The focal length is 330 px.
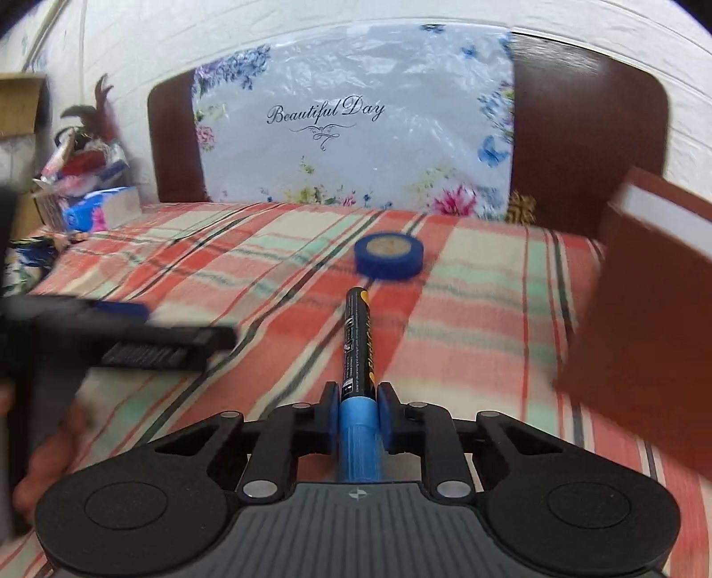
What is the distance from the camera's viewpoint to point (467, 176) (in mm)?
344

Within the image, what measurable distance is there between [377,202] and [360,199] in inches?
0.90

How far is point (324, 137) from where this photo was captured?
0.38m

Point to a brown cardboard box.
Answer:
[645, 303]

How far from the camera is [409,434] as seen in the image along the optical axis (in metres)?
0.09

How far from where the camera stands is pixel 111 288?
263 mm

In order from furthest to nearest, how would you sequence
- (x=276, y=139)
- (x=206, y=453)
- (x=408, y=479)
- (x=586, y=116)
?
1. (x=276, y=139)
2. (x=586, y=116)
3. (x=408, y=479)
4. (x=206, y=453)

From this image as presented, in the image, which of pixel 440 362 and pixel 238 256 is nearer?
pixel 440 362

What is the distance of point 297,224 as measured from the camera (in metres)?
0.34

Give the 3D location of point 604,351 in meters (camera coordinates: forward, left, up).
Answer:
(0.117, -0.109, -0.017)

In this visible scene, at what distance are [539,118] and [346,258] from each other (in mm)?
265

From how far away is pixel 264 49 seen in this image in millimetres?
330

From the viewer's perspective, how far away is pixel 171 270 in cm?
27.6

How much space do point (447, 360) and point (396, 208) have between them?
27.2 cm

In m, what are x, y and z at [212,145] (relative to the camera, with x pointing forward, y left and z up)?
(0.439, 0.231, 0.264)

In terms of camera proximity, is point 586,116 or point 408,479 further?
point 586,116

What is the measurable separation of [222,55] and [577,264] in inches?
21.74

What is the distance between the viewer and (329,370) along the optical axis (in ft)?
0.57
